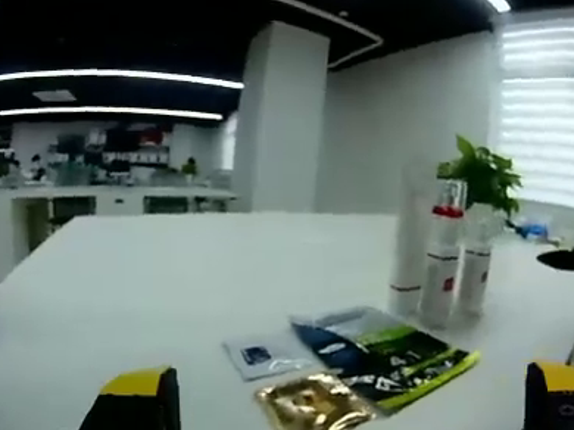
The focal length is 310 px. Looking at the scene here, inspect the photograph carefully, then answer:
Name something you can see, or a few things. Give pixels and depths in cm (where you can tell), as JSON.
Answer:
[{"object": "potted plant", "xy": [480, 173], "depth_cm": 95.7}, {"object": "tall white tube", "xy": [414, 242], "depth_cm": 32.9}, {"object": "white pump bottle", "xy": [477, 276], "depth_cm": 31.8}, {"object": "white table", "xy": [127, 298], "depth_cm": 34.7}, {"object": "red cap", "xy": [448, 211]}]

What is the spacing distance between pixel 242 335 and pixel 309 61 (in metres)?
3.228

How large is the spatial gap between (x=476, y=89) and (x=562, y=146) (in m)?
0.981

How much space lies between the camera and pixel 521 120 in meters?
1.950

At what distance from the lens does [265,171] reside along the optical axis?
2.987m

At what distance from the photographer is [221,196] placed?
2680 millimetres

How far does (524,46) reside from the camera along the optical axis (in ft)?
5.998

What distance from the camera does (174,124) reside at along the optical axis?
555.1cm

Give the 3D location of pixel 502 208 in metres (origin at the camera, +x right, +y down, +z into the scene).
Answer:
(0.786, -0.032, 0.952)

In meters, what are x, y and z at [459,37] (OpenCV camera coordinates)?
(1.614, -1.814, 2.389)

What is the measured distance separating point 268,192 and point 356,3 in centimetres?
210.6

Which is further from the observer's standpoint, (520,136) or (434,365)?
(520,136)

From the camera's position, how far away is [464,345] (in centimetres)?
25.6

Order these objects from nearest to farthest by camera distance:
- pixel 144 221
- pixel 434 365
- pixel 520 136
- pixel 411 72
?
pixel 434 365 < pixel 144 221 < pixel 520 136 < pixel 411 72

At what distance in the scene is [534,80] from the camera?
1.803 metres

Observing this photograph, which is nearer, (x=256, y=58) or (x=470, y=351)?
(x=470, y=351)

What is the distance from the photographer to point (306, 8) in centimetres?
255.8

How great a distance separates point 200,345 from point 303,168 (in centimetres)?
296.5
